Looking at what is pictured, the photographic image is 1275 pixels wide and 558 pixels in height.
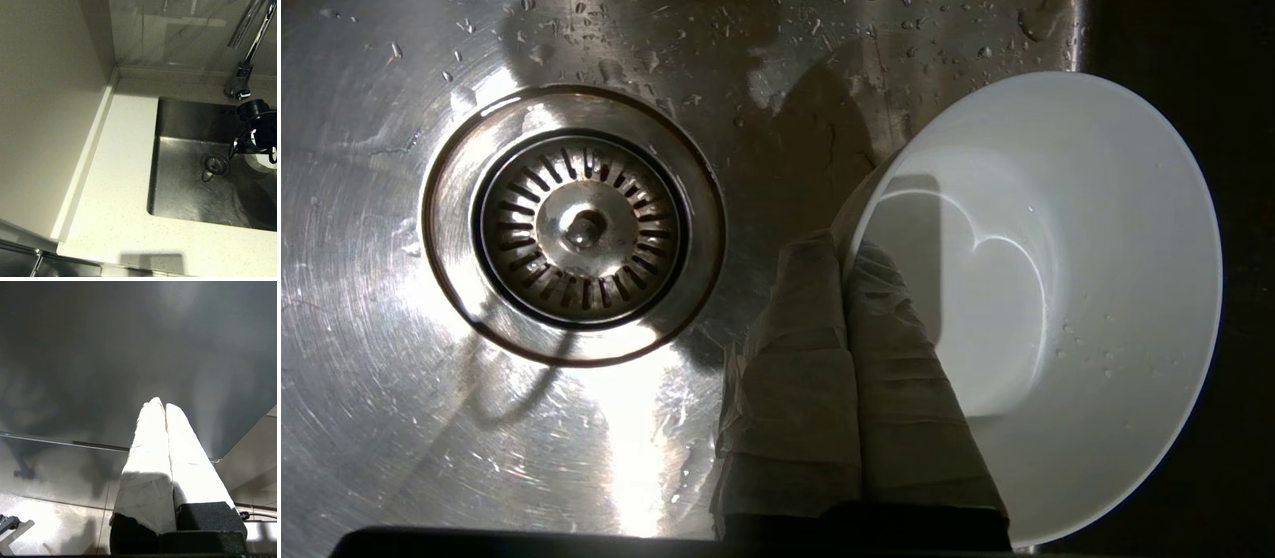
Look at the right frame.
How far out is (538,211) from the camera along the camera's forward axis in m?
0.229

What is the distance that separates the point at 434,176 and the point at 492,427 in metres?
0.120

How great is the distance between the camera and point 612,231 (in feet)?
0.791

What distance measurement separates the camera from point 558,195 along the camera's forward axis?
0.755ft

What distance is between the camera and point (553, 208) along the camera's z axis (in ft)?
0.757

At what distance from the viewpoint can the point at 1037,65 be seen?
25.7 centimetres

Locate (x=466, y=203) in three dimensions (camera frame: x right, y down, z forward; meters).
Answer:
(-0.138, -0.034, 0.229)

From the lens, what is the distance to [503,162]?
0.748 feet

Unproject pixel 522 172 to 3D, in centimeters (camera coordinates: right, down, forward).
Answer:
(-11.2, -4.7, 22.7)

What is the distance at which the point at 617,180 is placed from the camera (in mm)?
235

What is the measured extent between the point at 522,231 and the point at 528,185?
20 millimetres

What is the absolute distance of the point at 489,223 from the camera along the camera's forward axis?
0.227 metres

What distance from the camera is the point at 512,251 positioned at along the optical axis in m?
0.231

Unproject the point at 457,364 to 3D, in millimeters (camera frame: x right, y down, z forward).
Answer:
(-151, 41, 244)
